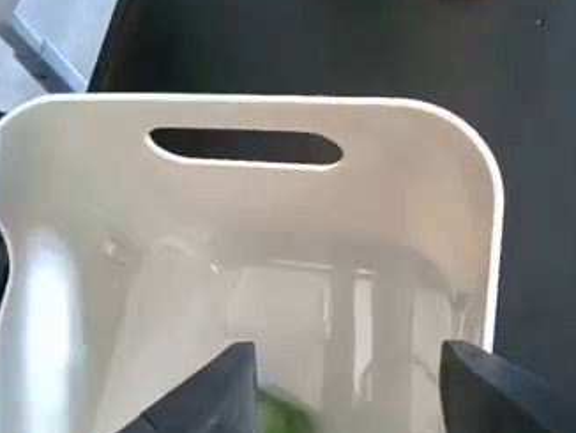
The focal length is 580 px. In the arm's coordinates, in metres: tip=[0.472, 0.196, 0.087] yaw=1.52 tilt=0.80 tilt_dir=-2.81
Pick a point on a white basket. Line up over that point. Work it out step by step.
White basket: pixel (182, 257)
Spot straight below the gripper: (430, 413)
Offset right in the picture ≈ -0.081 m
Offset up in the picture ≈ 0.057 m
Picture right, in the arm's axes = (cos(yaw), sin(yaw)) = (cos(1.52), sin(1.52)) = (0.051, 0.999)
Picture up, in the arm's axes = (-sin(yaw), cos(yaw)) = (-0.999, 0.051)
Move = offset right × picture right + offset up × picture up = -0.081 × (0.051, 0.999) + 0.057 × (-0.999, 0.051) = (-0.061, -0.078) m
New position = tip + move = (0.472, 0.196) + (-0.061, -0.078) = (0.411, 0.118) m
Distance to move = √((-0.061)² + (-0.078)²) = 0.099 m
Lined up already (within 0.02 m)? 0.099 ≥ 0.02, so no
